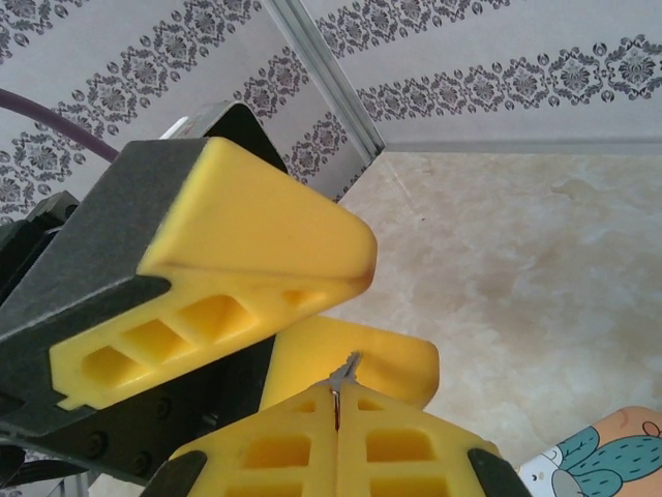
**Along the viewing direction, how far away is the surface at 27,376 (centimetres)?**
Depth: 7.1 cm.

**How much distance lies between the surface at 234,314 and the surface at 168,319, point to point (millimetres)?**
About 13 mm, straight-line.

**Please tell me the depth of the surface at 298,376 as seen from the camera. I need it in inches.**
Depth: 5.1 in.

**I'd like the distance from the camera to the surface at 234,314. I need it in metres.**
Around 0.078 m.

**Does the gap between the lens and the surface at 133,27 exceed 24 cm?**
Yes.

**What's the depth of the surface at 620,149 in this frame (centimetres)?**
It's 44.4 cm away.

